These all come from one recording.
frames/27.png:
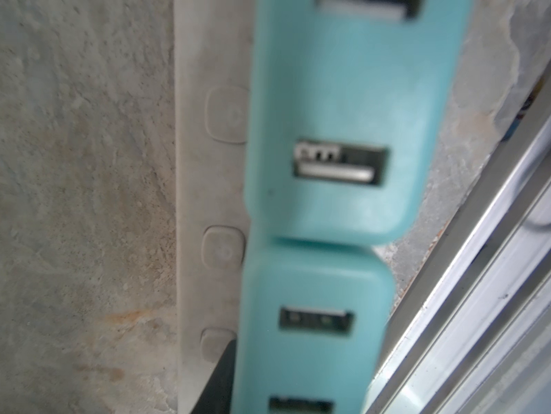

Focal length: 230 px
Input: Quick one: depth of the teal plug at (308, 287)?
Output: 36 mm
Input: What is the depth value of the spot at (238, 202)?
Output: 79 mm
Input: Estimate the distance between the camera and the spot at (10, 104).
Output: 101 mm
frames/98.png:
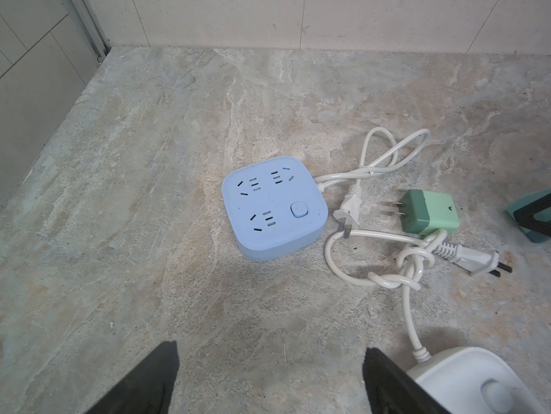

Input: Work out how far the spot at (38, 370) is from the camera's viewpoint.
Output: 181 mm
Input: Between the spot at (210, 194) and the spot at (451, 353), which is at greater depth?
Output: the spot at (210, 194)
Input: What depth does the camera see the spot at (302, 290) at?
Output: 220 mm
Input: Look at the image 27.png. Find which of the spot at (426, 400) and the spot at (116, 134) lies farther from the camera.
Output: the spot at (426, 400)
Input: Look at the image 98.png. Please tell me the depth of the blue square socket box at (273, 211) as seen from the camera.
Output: 229 mm
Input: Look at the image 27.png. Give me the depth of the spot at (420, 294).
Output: 123 mm
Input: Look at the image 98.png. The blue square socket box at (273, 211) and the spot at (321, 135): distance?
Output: 158 mm
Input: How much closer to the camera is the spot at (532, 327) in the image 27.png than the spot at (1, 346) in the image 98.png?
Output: 66 mm
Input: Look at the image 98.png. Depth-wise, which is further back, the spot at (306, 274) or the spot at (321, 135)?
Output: the spot at (321, 135)
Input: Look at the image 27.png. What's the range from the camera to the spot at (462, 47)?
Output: 96 mm
